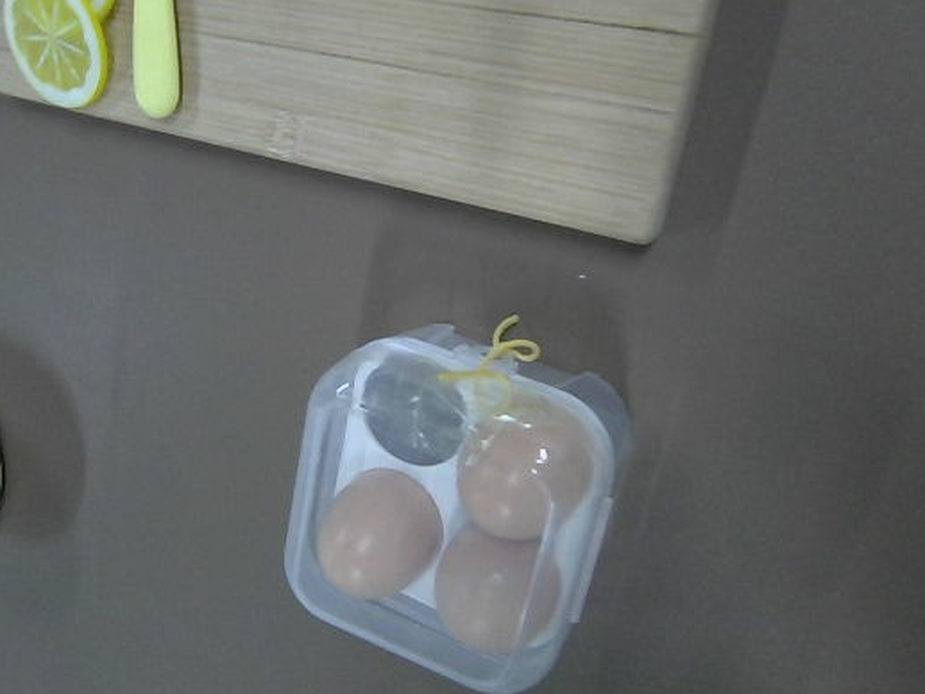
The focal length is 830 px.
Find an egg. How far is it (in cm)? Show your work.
Pixel: (381, 532)
Edge pixels: (332, 581), (423, 490)
Size in the image = √((423 - 332)² + (581 - 490)²) = 129 px
Physical size ≈ 4.5 cm
Depth = focal length × physical size / size in the image = 830 × 4.5 / 129 = 29.0 cm
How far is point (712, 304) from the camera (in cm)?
27.1
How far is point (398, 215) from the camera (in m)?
0.320
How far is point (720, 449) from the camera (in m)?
0.278
